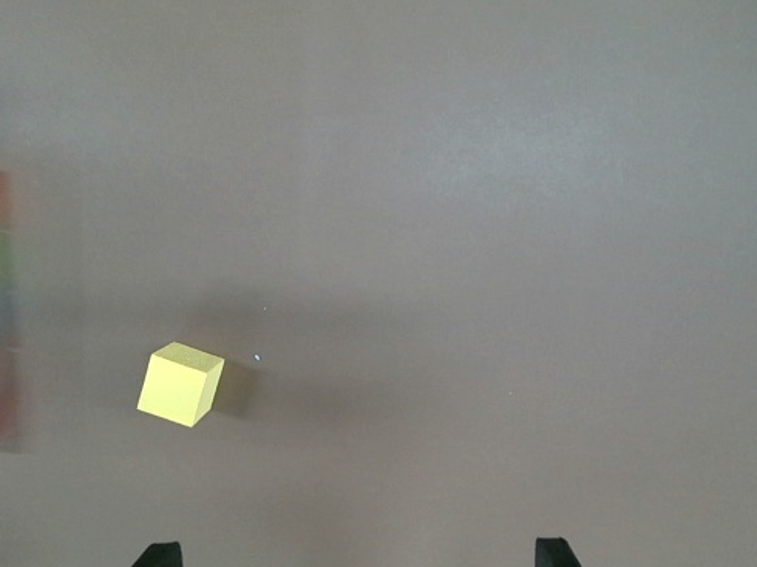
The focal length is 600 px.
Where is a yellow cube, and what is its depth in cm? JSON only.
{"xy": [184, 376], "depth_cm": 60.2}
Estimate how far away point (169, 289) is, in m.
0.647
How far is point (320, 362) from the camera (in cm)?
65.7
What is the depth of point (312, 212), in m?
0.625
